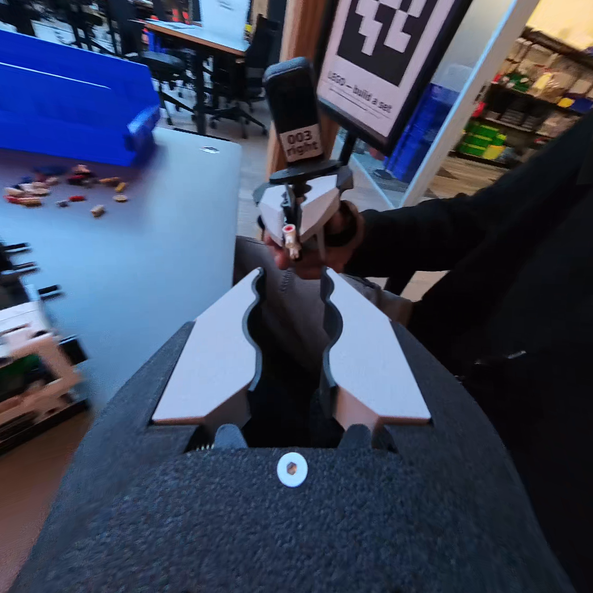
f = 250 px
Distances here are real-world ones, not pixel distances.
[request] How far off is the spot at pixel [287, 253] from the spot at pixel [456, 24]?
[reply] 41.2 cm.
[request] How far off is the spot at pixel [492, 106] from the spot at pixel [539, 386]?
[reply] 639.9 cm.
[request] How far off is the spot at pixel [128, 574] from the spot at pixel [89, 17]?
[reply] 604.0 cm.
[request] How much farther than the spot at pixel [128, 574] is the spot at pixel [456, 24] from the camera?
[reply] 29.5 cm.
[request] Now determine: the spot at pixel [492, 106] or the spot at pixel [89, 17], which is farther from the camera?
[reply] The spot at pixel [492, 106].
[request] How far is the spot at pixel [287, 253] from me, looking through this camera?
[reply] 21.5 cm.
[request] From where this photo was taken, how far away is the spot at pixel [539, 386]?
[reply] 22.6 cm.
